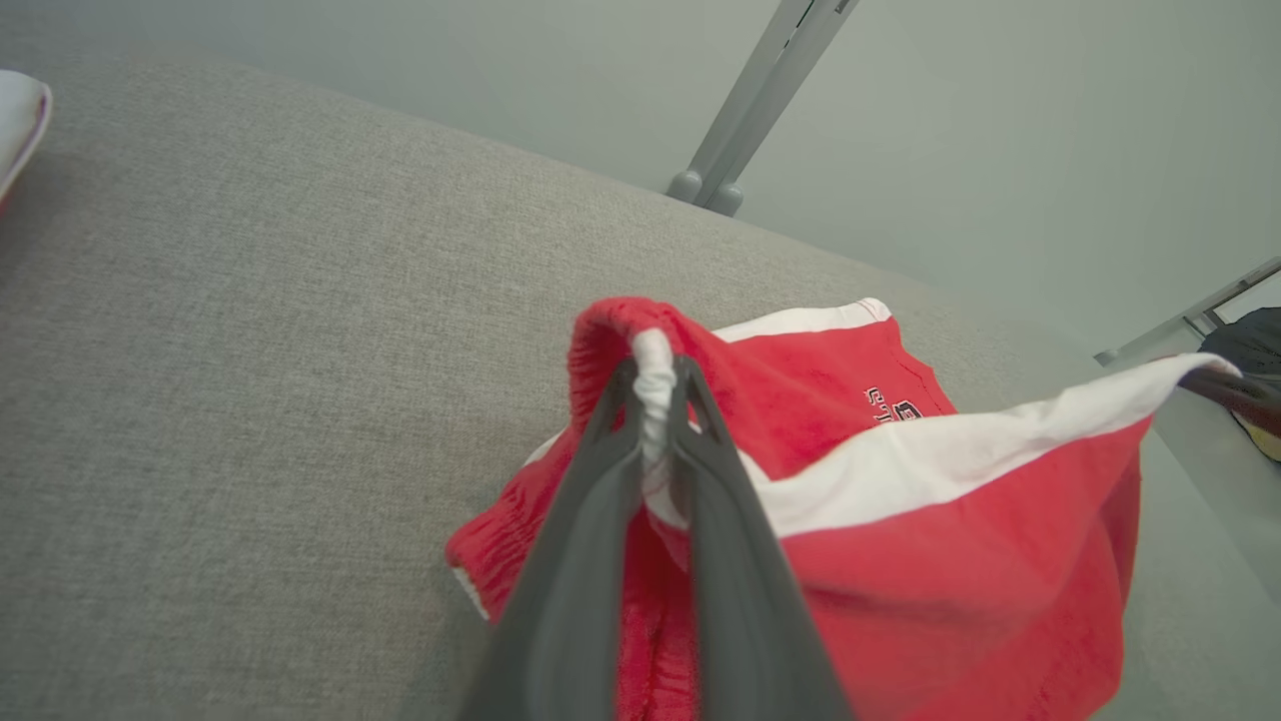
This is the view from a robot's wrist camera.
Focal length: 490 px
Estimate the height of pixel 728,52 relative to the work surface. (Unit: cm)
2 centimetres
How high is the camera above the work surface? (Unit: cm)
17 centimetres
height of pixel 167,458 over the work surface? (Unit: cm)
0 centimetres
